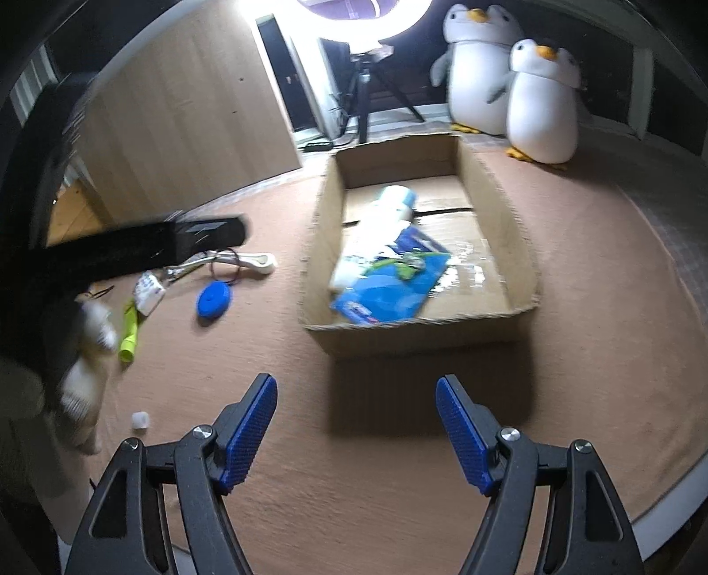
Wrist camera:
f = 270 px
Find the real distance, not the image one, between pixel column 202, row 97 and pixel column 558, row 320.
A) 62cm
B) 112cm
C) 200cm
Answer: A
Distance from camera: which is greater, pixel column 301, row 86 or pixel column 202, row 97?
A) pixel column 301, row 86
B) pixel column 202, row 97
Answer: A
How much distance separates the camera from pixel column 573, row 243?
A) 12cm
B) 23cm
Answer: B
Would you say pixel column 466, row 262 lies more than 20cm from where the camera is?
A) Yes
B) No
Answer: A
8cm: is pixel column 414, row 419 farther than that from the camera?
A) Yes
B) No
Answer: A
